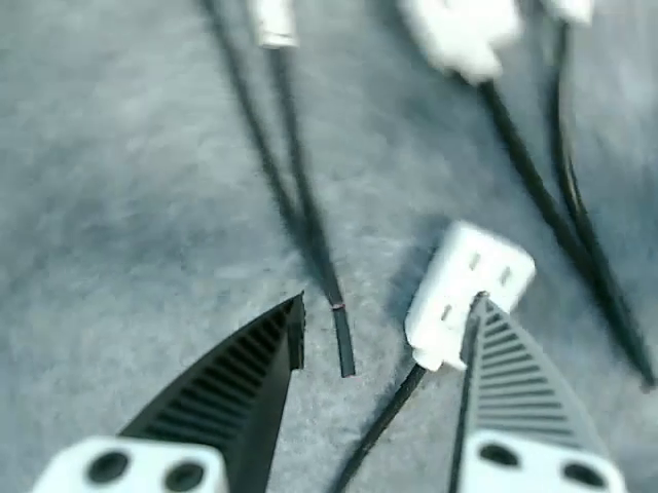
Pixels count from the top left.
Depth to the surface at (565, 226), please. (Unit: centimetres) 17.8 cm
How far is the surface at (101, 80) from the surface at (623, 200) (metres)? 0.234 m
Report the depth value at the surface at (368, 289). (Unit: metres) 0.202 m
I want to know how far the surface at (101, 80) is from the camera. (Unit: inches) 8.9 in
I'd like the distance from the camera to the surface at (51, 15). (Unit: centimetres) 22.8 cm
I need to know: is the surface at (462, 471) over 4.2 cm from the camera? yep
